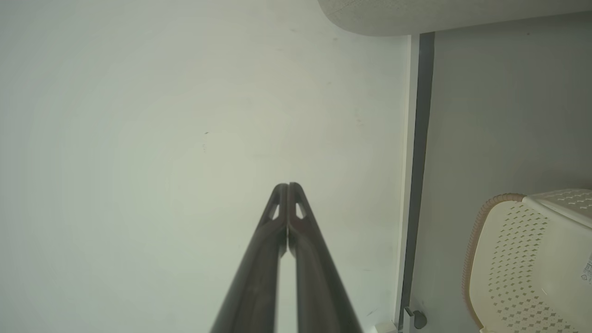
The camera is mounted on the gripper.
> Compare the depth of point (434, 303) and point (114, 83); which is closer to the camera?
Point (114, 83) is closer.
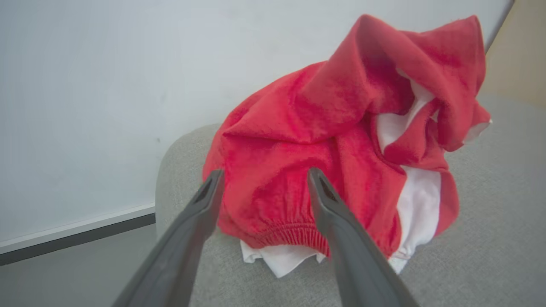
> Compare the depth of point (45, 136) and point (87, 160); which is closer to the camera?
Point (45, 136) is closer.
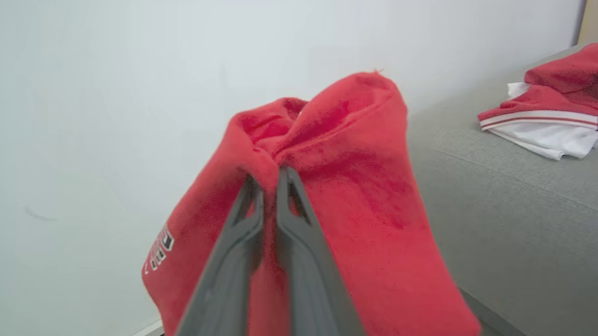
> Compare the depth of point (53, 126) and point (152, 77); which is closer to the camera?
Point (53, 126) is closer.
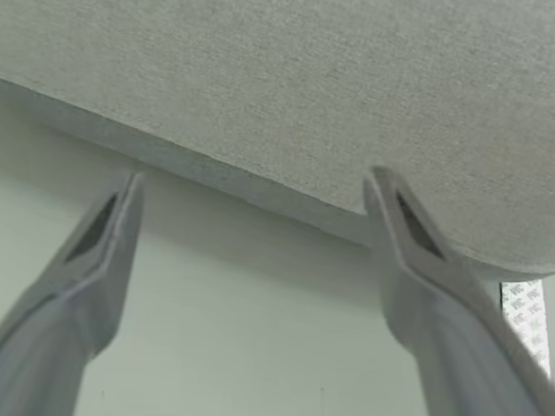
> Compare the depth of point (520, 40) and point (318, 177); which is closer to the camera?
Point (520, 40) is closer.
